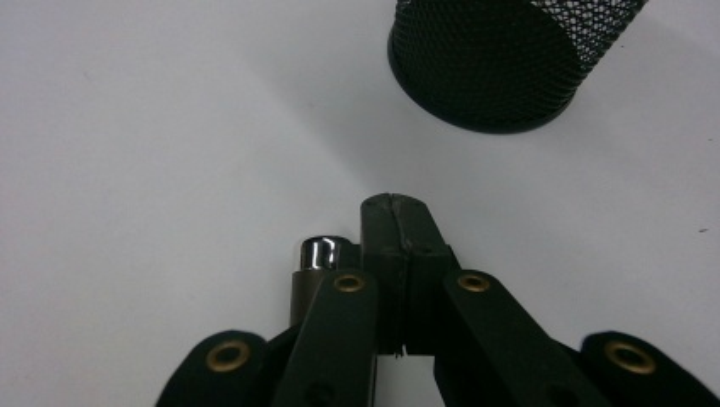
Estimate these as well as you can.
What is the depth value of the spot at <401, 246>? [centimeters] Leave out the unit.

7.6

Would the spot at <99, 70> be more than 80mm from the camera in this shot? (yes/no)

Yes

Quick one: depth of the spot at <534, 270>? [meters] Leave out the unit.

0.122

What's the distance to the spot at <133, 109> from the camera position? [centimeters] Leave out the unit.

14.1

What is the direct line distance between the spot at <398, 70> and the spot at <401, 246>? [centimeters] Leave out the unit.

10.0

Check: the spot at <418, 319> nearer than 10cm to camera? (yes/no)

Yes

